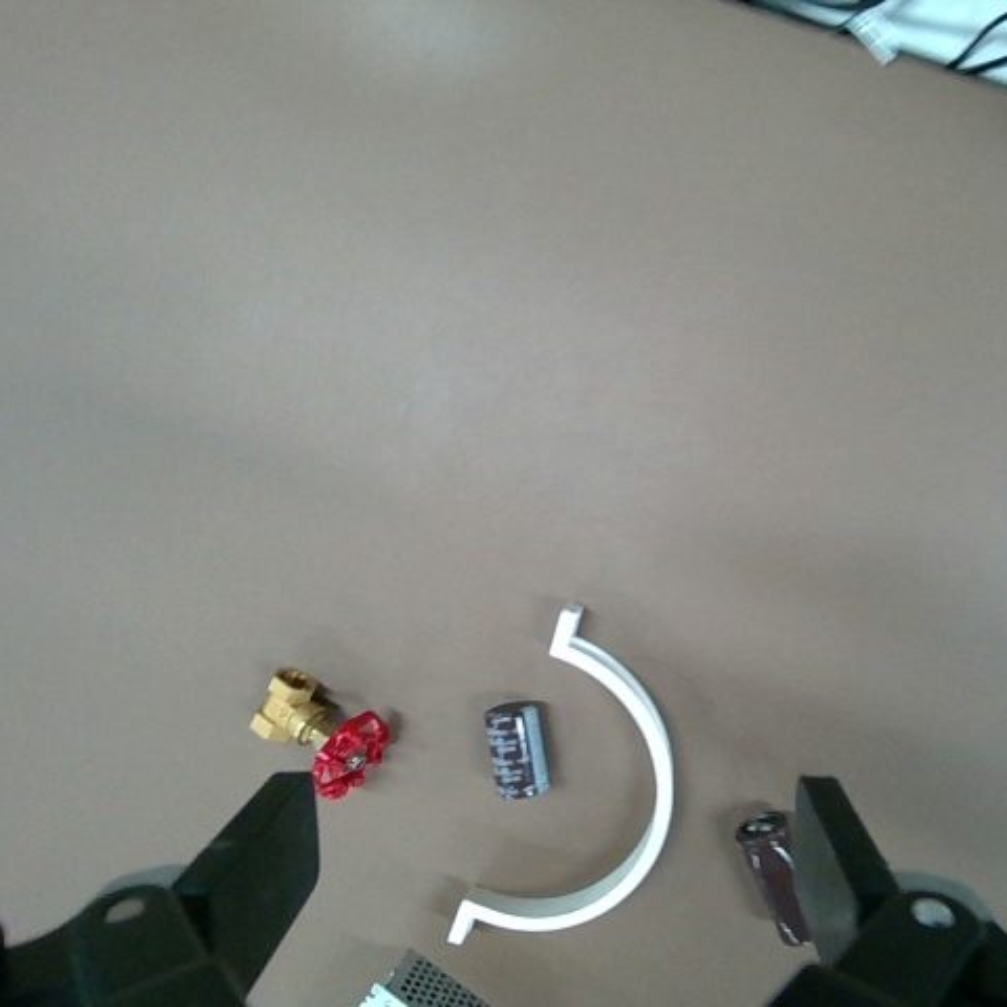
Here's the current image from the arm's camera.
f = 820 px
**Question:** Which side of the image, left or right, is nearer to the red-handled brass valve at (351, 745)?
**Answer:** left

**Question:** If the red-handled brass valve at (351, 745) slid into the capacitor at (512, 724), which way would the capacitor at (512, 724) get knocked from the camera's view, right or left?
**Answer:** right

